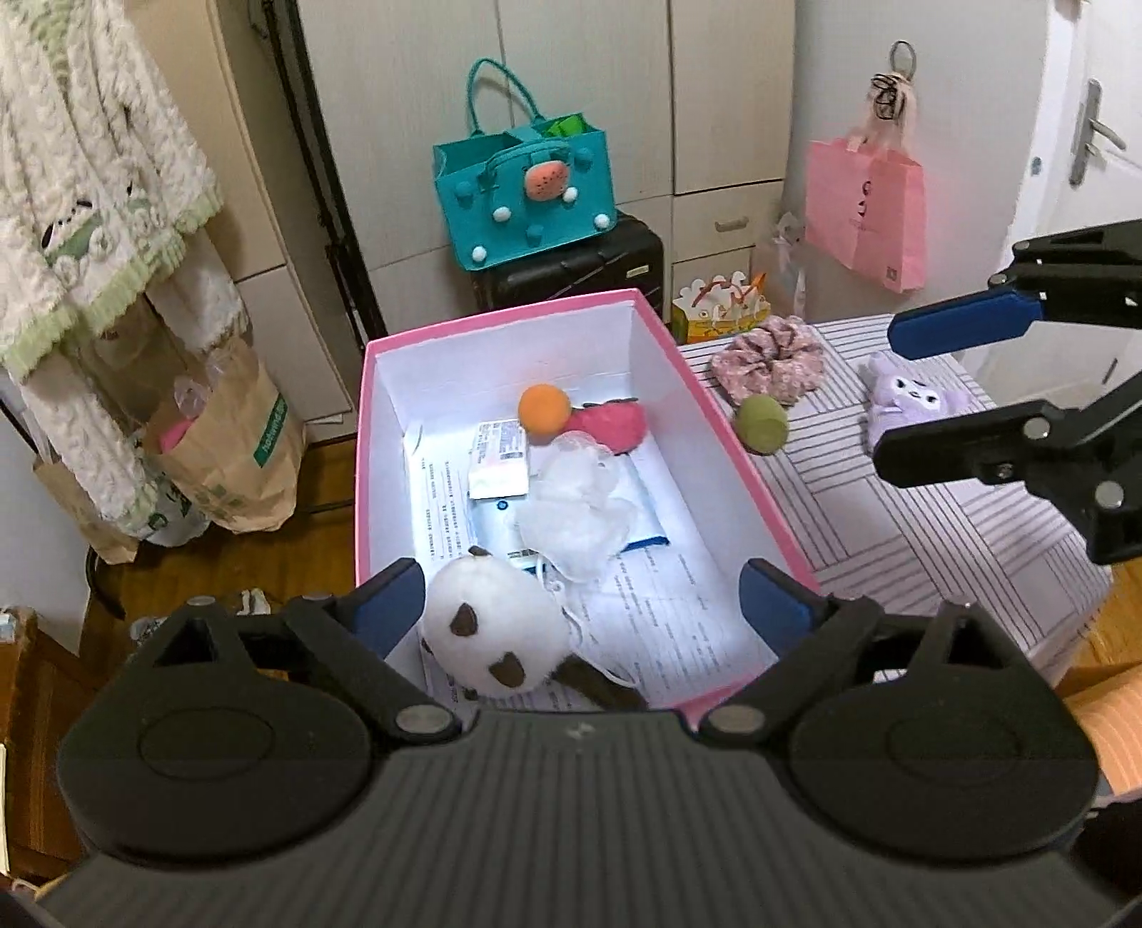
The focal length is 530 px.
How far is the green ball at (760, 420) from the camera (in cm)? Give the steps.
True size: about 4.8 cm
Edge pixels: (760, 394), (760, 455)
Apparent size = 455 - 394 = 61 px
Depth = focal length * true size / apparent size = 530 * 4.8 / 61 = 41.7 cm
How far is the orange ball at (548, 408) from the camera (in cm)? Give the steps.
True size: about 4.0 cm
Edge pixels: (521, 424), (567, 397)
Apparent size = sqrt((567 - 521)^2 + (424 - 397)^2) = 53 px
Depth = focal length * true size / apparent size = 530 * 4.0 / 53 = 40.0 cm
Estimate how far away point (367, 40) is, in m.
0.664
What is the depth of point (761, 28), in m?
0.863
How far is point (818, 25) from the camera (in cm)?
83.6
